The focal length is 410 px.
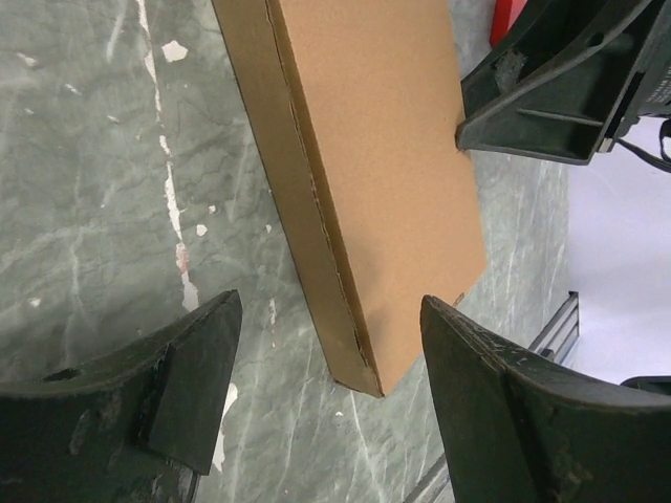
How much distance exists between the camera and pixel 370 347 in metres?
0.174

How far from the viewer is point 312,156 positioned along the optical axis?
14.7 centimetres

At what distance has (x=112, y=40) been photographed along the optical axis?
12.1 cm

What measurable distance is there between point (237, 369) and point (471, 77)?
215 millimetres

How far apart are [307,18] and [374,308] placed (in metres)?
0.112

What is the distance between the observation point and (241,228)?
159 mm

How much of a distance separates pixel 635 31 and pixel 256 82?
19.4cm

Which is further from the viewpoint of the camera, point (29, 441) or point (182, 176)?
point (182, 176)

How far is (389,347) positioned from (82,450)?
139 millimetres

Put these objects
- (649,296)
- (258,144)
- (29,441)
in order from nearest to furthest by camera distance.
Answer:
1. (29,441)
2. (258,144)
3. (649,296)

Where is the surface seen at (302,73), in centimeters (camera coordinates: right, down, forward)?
(-1.1, -6.0, 13.7)

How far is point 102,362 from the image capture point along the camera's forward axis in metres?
0.085

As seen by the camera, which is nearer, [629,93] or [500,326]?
[629,93]

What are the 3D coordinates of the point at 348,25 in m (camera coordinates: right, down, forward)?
(0.005, -0.086, 0.154)

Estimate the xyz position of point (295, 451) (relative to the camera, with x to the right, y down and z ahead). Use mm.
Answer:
(-18, 90, 186)

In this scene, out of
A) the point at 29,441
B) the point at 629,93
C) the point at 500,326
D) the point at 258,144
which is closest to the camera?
the point at 29,441

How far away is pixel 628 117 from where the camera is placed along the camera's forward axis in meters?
0.230

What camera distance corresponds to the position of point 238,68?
0.496 ft

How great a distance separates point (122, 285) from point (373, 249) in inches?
3.72

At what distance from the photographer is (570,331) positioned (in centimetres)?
62.9

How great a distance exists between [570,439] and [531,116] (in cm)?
21.2

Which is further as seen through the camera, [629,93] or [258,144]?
[629,93]

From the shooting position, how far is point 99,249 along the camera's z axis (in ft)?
0.397
